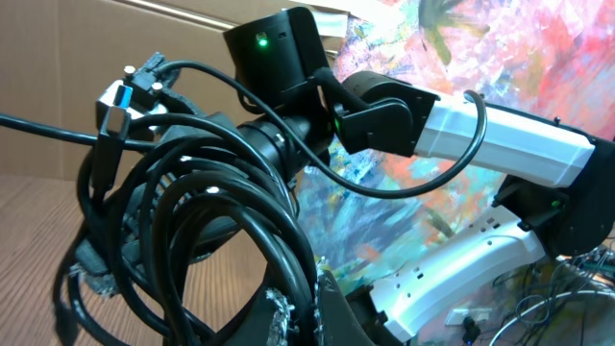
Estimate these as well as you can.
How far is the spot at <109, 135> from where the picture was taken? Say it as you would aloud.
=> seven inches
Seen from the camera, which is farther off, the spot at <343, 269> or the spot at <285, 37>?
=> the spot at <343, 269>
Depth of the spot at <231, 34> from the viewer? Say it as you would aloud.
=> nine inches
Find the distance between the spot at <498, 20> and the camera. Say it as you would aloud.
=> thirty-four inches
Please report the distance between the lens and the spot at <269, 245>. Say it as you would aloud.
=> three inches
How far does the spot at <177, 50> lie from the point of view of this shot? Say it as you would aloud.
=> twenty-seven inches
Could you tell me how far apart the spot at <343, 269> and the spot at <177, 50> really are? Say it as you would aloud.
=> thirty-five inches
